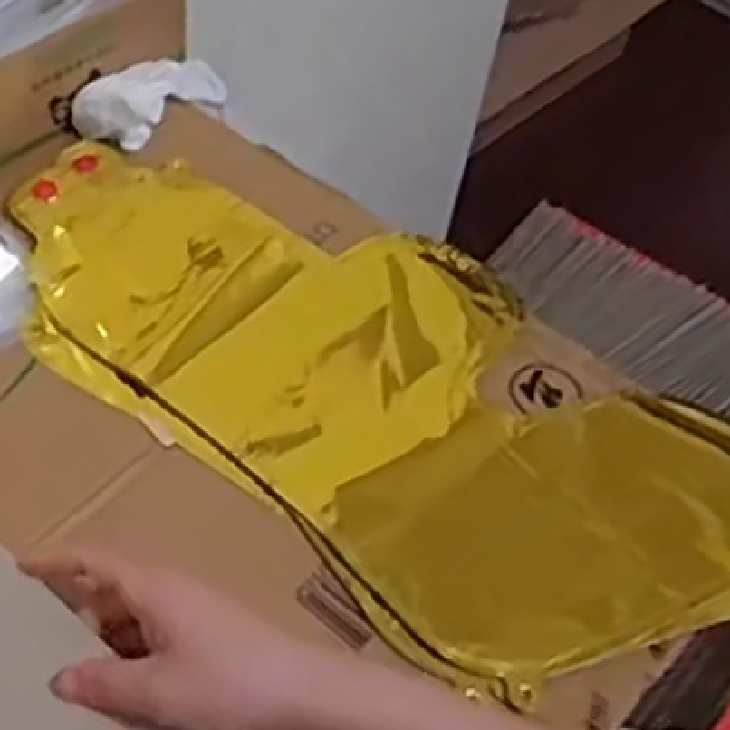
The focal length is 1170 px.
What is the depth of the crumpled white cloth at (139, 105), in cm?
72.8
